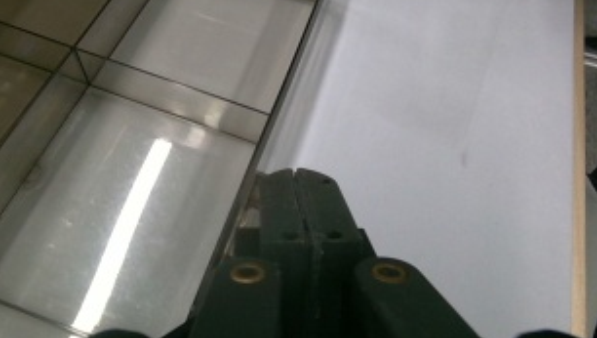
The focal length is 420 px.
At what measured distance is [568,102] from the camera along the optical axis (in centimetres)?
16.9

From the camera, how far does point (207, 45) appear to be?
0.15m

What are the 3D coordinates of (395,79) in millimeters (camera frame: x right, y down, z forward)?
(35, -33, 161)

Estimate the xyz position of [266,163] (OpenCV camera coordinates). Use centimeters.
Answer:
(-1.1, -0.2, 13.4)

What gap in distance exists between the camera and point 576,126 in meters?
0.16

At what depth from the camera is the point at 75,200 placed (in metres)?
0.12

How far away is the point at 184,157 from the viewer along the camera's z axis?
13.1 centimetres

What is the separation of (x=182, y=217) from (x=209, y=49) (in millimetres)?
67

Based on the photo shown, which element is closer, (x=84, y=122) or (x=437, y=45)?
(x=84, y=122)

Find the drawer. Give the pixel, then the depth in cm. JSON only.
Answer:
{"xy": [94, 208], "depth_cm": 11.8}

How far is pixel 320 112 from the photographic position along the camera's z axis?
0.486 feet

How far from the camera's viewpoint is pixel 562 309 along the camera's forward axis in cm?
12.8

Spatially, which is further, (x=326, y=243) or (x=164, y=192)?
(x=164, y=192)

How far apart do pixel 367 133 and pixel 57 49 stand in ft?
0.37

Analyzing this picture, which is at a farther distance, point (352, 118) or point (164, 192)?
point (352, 118)

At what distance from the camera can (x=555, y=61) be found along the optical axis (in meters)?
0.18

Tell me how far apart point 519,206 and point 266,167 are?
8.2 centimetres

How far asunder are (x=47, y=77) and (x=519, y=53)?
0.582ft
